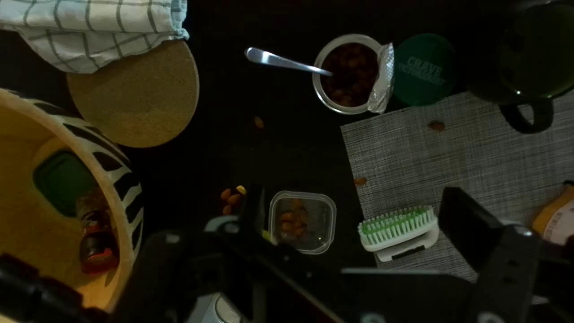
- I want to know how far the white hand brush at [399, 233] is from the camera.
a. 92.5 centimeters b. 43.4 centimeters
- b.
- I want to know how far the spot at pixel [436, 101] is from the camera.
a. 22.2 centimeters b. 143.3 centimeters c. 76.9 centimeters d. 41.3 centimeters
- d.
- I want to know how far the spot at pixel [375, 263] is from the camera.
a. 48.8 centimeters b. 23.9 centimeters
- a.
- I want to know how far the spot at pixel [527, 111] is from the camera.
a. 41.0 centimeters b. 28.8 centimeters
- a.
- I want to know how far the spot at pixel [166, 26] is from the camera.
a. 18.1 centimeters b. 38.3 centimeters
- b.
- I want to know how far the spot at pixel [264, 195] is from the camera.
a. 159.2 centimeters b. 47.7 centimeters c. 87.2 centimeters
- b.
